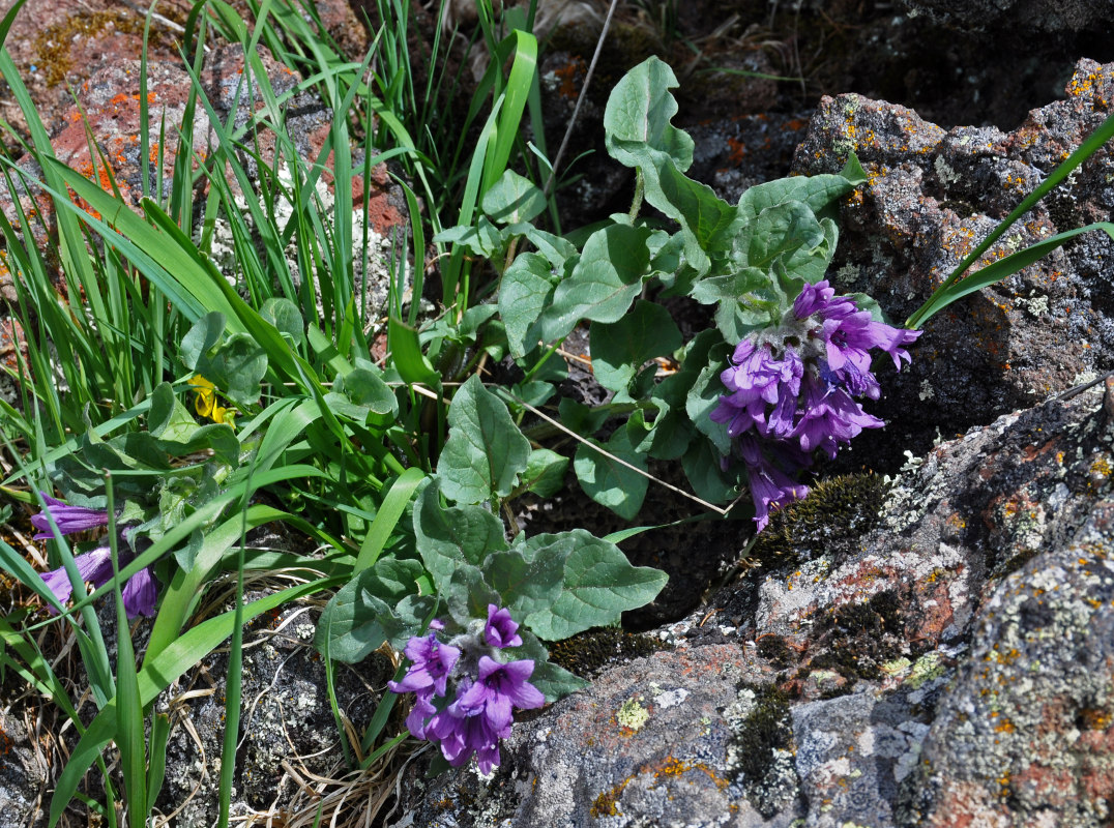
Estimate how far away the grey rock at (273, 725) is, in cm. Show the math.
Edge pixels: (159, 697), (382, 697)
Physical span ≈ 7.8 cm
Apparent span = 382 − 159 = 223 px
Focal length ≈ 2650 px
Distance = focal length × physical span / apparent span = 2650 × 7.8 / 223 = 92.7 cm
